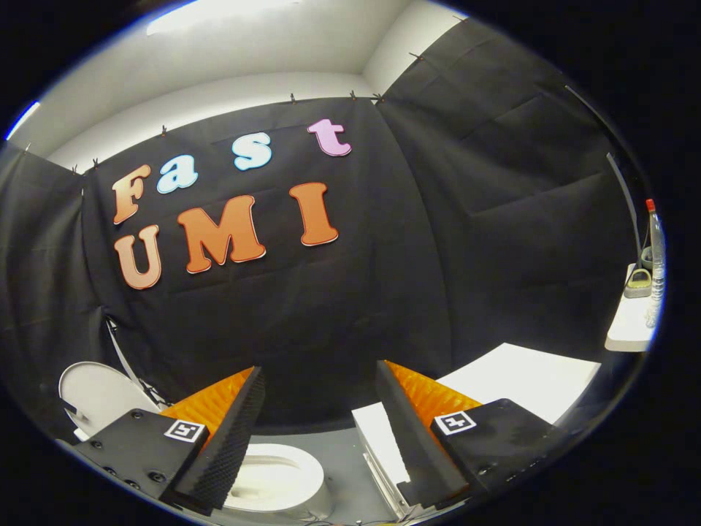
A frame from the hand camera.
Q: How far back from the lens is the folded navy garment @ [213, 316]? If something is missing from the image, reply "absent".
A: absent
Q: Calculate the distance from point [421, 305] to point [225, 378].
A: They're about 99.4 cm apart.
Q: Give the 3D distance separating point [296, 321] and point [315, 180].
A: Approximately 71.6 cm.
